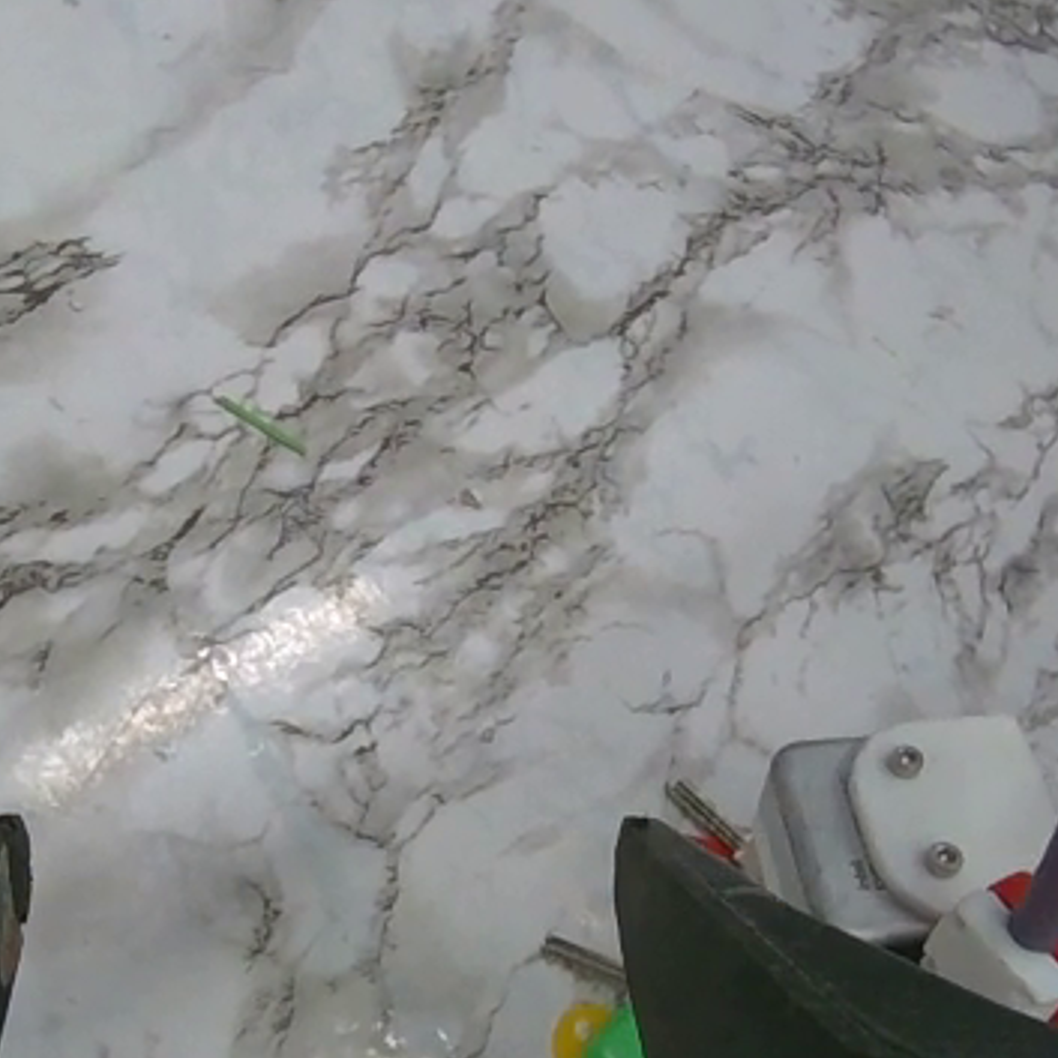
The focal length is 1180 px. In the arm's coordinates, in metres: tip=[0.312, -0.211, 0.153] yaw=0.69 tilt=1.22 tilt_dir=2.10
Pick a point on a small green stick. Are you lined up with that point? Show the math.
Small green stick: at (262, 424)
Where the gripper would land if lowered vertically: (104, 955)
Gap right in the image ≈ 0.032 m
Gap up in the image ≈ 0.143 m
Image right, in the arm's axes = (cos(yaw), sin(yaw)) = (cos(0.69), sin(0.69)) = (0.771, 0.637)
Image up, in the arm's axes = (-sin(yaw), cos(yaw)) = (-0.637, 0.771)
Move = gap right × image right + gap up × image up = 0.032 × (0.771, 0.637) + 0.143 × (-0.637, 0.771) = (-0.066, 0.131) m
New position = tip + move = (0.312, -0.211) + (-0.066, 0.131) = (0.246, -0.080) m
Length of the move = √((-0.066)² + 0.131²) = 0.147 m
Lined up (within 0.02 m)? 0.147 ≥ 0.02, so no
